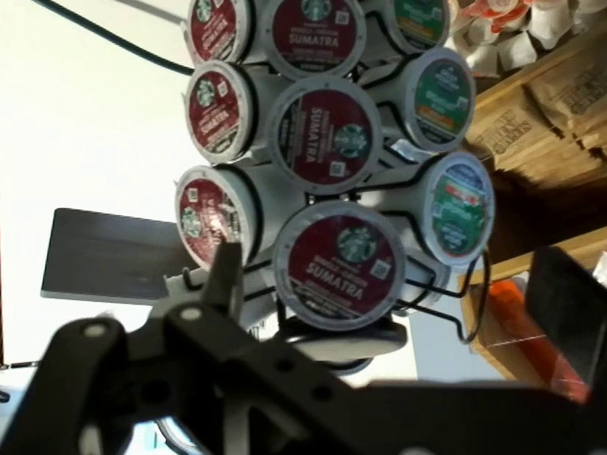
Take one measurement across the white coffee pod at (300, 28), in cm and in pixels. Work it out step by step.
True size ~ 5.0 cm
Edges: (259, 31), (365, 24)
Size in pixels = sqrt((365 - 259)**2 + (31 - 24)**2) = 106 px
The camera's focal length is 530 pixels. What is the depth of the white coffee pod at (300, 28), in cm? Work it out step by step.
Depth = focal length * true size / size in pixels = 530 * 5.0 / 106 = 25.0 cm
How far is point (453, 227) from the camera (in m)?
0.229
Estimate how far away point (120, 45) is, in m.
0.487
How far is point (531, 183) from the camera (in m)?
0.425
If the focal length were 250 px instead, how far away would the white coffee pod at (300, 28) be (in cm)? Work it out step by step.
Depth = focal length * true size / size in pixels = 250 * 5.0 / 106 = 11.8 cm
